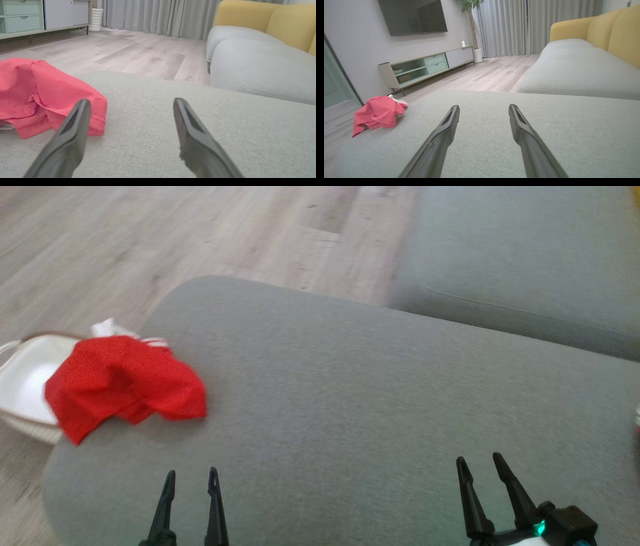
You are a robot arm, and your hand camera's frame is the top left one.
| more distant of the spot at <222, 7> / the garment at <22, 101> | the spot at <222, 7> |
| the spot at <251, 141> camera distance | 12.5 inches |
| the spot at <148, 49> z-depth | 101.0 inches |
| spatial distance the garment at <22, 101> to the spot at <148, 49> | 92.2 inches |
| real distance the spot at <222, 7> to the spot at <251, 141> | 109.1 inches |
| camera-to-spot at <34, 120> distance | 11.0 inches |
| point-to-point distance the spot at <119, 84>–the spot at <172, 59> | 72.3 inches |
